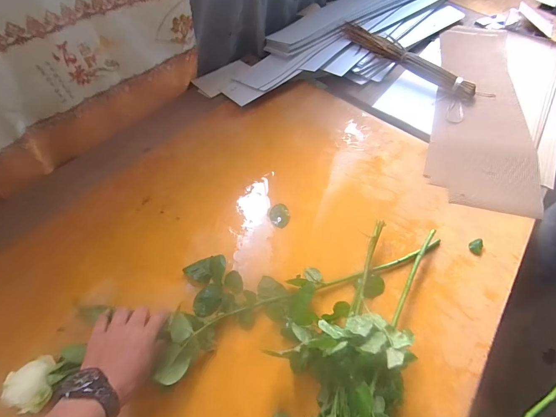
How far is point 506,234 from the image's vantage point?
63.7 cm

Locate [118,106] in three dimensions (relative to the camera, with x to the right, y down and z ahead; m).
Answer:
(-0.366, -0.243, 0.791)

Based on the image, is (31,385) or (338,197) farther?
(338,197)

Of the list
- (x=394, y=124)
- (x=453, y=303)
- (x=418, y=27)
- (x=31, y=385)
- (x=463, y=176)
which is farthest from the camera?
(x=418, y=27)

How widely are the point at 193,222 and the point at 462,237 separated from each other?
1.847ft

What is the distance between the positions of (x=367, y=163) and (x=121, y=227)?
55.3 cm

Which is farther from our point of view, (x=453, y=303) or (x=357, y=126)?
(x=357, y=126)

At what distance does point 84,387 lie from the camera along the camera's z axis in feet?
1.398

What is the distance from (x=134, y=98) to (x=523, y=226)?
3.069 feet

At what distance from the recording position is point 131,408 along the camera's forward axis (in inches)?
21.50

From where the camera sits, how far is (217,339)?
0.566 m

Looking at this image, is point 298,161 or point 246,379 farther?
point 298,161

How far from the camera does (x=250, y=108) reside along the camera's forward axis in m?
0.853

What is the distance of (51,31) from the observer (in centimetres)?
60.5

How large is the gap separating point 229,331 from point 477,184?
61.1cm

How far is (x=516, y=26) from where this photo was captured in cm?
96.7

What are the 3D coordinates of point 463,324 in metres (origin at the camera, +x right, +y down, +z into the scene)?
(0.333, 0.205, 0.560)

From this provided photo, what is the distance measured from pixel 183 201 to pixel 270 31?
627mm

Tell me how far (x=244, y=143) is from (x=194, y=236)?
0.264m

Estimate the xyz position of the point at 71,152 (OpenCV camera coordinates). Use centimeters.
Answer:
(-45.0, -13.0, 77.4)

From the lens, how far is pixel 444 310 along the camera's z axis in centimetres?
57.4

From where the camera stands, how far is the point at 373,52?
2.950 ft

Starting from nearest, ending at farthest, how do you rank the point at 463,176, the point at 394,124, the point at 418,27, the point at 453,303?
1. the point at 453,303
2. the point at 463,176
3. the point at 394,124
4. the point at 418,27
